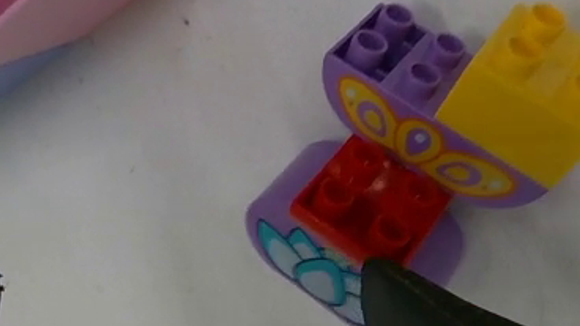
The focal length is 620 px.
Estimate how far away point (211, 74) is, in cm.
22.5
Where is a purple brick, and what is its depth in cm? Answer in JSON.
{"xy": [401, 55], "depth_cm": 16.7}
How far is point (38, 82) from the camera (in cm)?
27.9
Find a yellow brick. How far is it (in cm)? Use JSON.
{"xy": [535, 87], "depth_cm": 13.5}
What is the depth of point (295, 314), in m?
0.251
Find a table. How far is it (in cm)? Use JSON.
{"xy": [164, 103], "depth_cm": 24.3}
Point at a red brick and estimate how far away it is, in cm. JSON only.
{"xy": [377, 192], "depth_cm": 16.0}
